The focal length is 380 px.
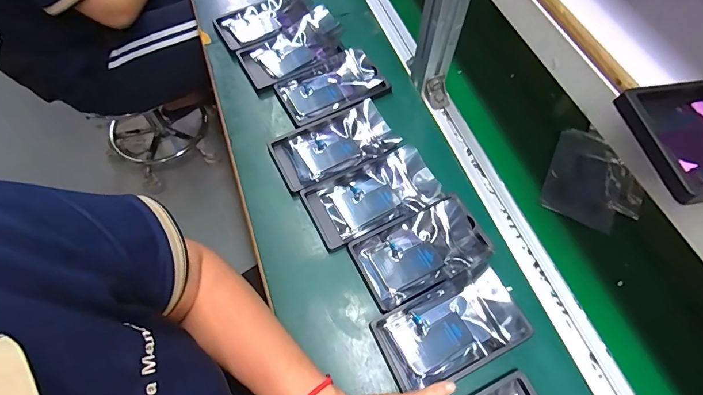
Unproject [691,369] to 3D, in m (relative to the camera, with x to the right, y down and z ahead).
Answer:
(0.370, 0.187, 0.408)

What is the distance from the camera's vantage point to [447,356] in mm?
412

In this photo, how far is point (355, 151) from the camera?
527 mm

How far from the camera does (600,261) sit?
480mm

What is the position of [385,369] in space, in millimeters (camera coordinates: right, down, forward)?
(37, 187, 412)

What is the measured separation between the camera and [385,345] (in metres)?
0.419

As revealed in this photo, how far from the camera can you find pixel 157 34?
0.838m

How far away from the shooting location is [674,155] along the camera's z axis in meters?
0.264

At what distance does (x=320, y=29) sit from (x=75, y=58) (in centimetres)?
59.3

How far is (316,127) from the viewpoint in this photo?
1.803 feet

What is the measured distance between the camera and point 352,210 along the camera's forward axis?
0.489 m

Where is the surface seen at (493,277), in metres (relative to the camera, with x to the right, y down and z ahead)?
(0.166, 0.093, 0.439)

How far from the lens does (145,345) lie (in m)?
0.238

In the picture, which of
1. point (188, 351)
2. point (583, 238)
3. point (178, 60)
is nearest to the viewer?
point (188, 351)

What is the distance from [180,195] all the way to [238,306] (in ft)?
3.539

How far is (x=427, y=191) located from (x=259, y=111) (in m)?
0.278

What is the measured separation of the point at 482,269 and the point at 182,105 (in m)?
1.126

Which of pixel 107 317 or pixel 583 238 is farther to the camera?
pixel 583 238

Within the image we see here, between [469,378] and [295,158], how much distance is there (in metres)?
0.342

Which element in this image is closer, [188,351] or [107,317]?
[107,317]

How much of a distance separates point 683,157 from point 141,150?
4.897 feet

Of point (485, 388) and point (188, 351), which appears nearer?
point (188, 351)

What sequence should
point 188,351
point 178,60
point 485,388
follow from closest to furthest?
point 188,351 < point 485,388 < point 178,60
